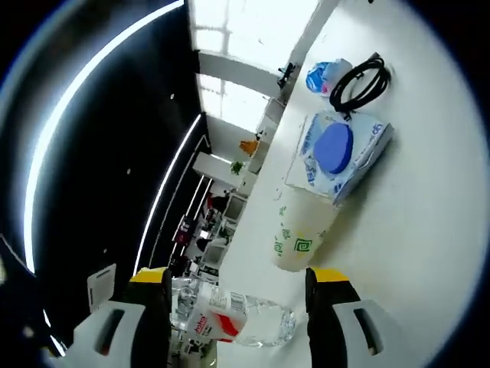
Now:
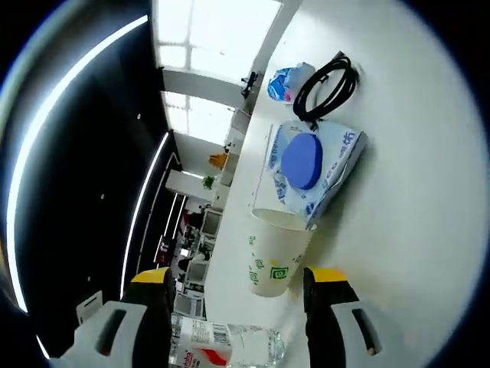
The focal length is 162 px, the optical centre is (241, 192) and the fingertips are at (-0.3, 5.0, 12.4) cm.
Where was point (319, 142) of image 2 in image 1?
[351, 132]
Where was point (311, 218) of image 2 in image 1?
[339, 195]
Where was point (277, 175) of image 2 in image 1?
[309, 160]
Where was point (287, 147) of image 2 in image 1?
[321, 135]
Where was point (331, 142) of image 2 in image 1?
[361, 132]
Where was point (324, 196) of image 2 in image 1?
[351, 176]
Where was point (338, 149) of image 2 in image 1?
[367, 138]
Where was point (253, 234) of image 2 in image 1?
[284, 205]
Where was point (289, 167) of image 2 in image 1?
[321, 153]
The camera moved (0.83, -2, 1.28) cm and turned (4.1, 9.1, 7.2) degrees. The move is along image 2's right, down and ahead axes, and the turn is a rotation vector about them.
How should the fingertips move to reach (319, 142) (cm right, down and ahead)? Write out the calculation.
In image 1: (351, 132)
Lens distortion: too large to triangulate
Depth by eye ≈ 17.2 cm
Right of the camera ≈ 9.4 cm
Down from the camera ≈ -6.0 cm
Offset = (right, down, depth) − fingertips = (9.4, -6.0, 17.2) − (-0.3, 5.0, 12.4) = (9.7, -11.0, 4.8) cm
Between the fingers? no
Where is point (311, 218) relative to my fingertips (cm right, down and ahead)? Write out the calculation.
In image 1: (339, 195)
Lens distortion: too large to triangulate
Depth by eye ≈ 13.7 cm
Right of the camera ≈ 6.4 cm
Down from the camera ≈ 2.3 cm
Offset = (right, down, depth) − fingertips = (6.4, 2.3, 13.7) − (-0.3, 5.0, 12.4) = (6.7, -2.7, 1.3) cm
Between the fingers? no
